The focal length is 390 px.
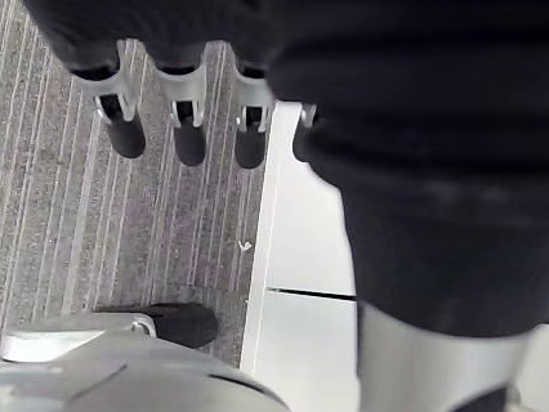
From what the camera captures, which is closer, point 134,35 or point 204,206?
point 134,35

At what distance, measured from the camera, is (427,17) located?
45 mm

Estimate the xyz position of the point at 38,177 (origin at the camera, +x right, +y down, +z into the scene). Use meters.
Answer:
(-0.354, -0.044, 0.561)

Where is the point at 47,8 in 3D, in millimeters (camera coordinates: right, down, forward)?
(-40, -35, 66)

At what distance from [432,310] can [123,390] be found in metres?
0.06

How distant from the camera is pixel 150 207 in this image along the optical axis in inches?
23.45

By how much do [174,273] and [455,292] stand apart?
1.887 feet

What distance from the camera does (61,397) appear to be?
0.08 metres

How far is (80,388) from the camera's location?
8.3cm

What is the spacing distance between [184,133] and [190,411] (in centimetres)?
15.5

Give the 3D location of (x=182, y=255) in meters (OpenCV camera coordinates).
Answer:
(-0.144, 0.077, 0.602)

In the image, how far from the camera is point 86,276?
0.57 metres

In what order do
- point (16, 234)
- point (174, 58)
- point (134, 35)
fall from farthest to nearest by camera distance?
point (16, 234) > point (174, 58) > point (134, 35)

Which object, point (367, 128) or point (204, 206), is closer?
point (367, 128)

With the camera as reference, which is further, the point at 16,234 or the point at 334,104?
the point at 16,234

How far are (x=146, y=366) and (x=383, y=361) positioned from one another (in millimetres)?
69

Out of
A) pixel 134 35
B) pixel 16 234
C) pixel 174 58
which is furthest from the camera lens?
pixel 16 234

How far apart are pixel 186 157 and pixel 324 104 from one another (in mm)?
196

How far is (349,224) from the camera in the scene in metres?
0.06

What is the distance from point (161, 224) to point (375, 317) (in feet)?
1.85

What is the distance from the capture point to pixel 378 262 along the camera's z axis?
0.06 meters

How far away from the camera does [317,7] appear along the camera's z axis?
0.161 ft

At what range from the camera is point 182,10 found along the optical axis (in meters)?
0.06
